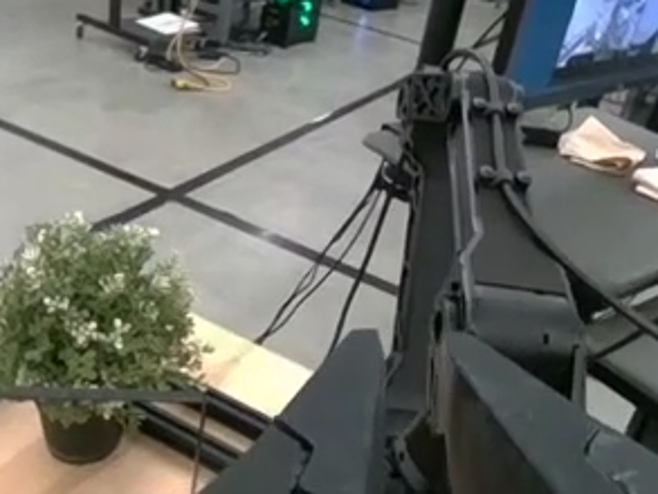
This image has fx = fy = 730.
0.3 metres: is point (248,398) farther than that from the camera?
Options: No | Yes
Yes
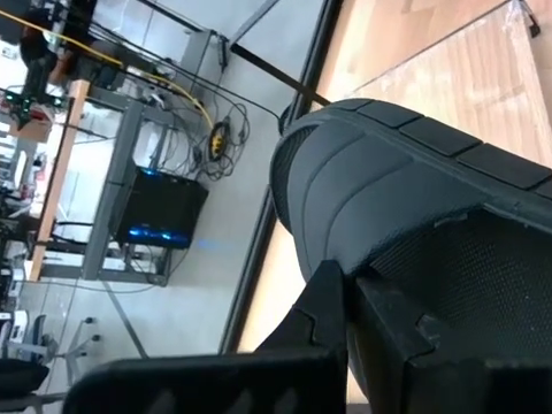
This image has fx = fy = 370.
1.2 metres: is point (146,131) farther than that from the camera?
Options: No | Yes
Yes
